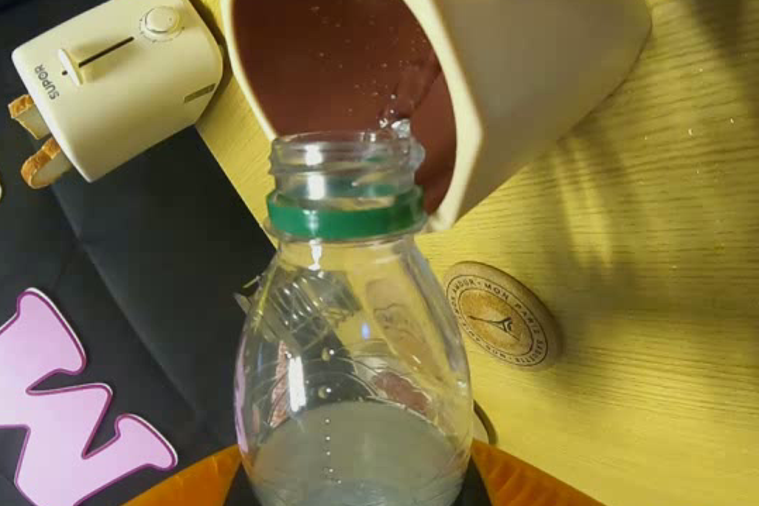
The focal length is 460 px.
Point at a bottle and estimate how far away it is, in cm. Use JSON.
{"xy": [349, 365], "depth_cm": 8.7}
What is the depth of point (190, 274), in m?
0.632
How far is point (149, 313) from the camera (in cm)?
60.6
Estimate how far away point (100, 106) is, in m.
0.304
